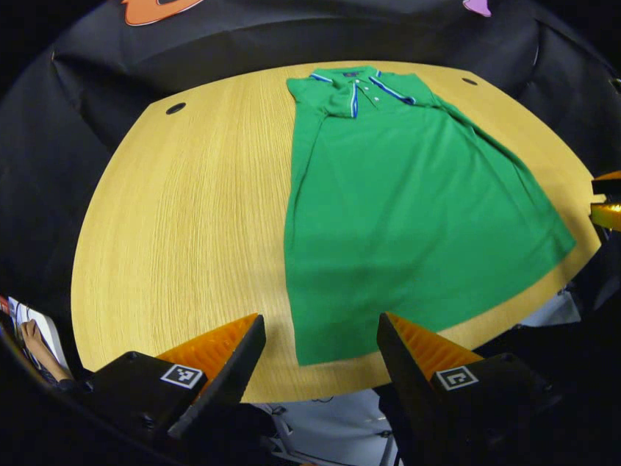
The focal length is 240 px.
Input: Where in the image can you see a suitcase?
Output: This photo doesn't show any suitcase.
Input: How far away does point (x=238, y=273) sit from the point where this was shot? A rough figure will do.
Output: 21cm
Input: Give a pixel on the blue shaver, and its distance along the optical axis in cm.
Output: This image doesn't seem to have a blue shaver in it.
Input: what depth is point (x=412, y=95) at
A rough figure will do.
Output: 34cm
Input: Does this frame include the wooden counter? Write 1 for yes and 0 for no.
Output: 1
